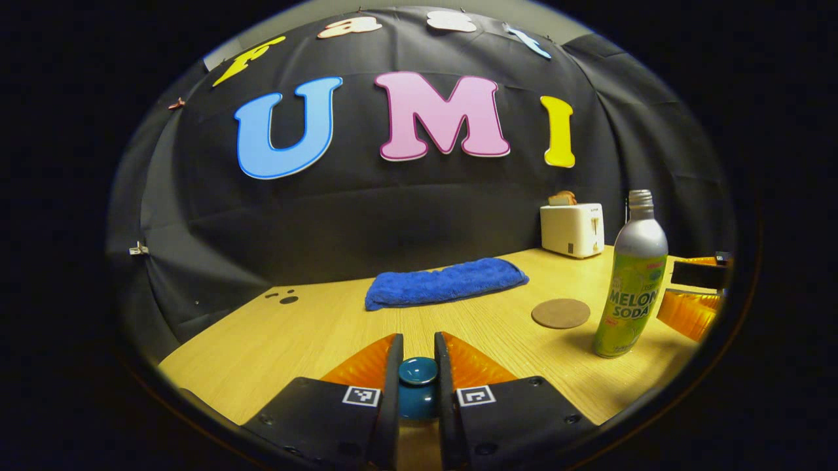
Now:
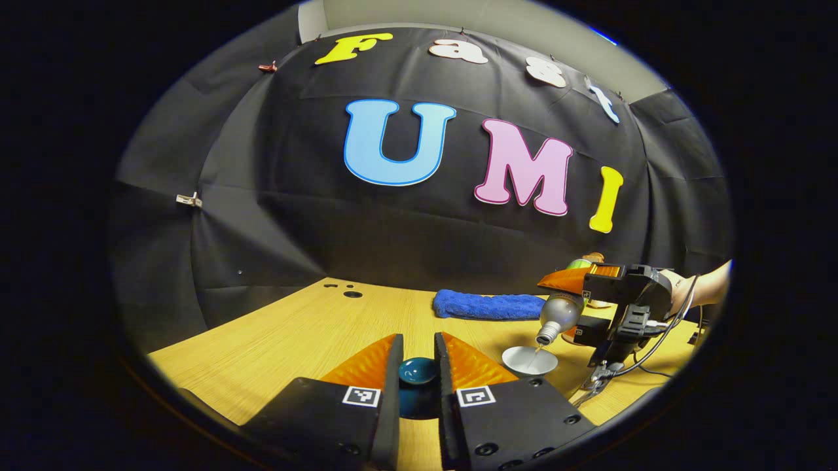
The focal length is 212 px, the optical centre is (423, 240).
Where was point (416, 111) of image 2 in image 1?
[299, 93]
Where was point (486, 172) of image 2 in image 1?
[389, 128]
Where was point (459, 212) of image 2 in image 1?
[371, 180]
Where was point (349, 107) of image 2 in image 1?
[237, 113]
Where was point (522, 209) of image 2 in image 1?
[448, 157]
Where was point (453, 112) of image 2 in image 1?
[339, 81]
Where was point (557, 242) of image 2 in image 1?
[509, 187]
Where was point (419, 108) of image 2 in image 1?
[302, 89]
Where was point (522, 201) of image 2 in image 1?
[446, 148]
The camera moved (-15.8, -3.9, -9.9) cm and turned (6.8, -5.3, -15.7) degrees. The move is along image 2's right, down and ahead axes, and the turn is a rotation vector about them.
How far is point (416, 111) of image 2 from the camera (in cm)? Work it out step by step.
In image 1: (299, 93)
Lens distortion: too large to triangulate
Depth ≈ 56.5 cm
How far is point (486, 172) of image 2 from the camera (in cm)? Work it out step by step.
In image 1: (389, 128)
Lens distortion: too large to triangulate
Depth ≈ 63.6 cm
